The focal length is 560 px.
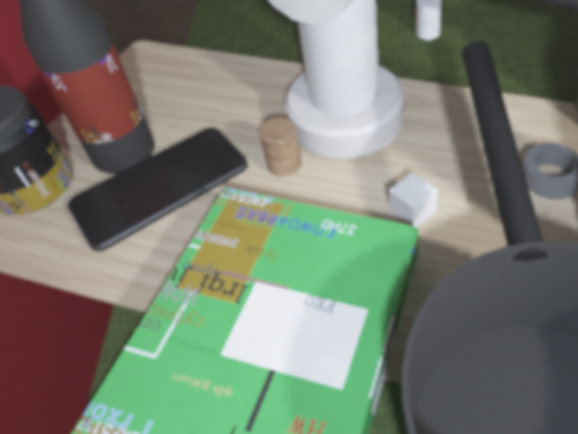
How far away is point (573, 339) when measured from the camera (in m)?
0.372

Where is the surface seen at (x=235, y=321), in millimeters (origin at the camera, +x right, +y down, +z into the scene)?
(-34, 67, 392)

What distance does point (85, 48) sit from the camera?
44.7cm

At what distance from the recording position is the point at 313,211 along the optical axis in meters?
0.439

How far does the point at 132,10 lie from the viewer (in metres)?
2.088

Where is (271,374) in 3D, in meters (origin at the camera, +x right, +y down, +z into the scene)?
(-0.009, 0.095, 0.365)

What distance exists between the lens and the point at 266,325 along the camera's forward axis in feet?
1.267

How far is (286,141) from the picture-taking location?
47.9 centimetres

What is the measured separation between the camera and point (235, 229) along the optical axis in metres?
0.440

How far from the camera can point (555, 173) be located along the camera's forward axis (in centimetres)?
46.6

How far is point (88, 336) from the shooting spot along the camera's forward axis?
1.177m
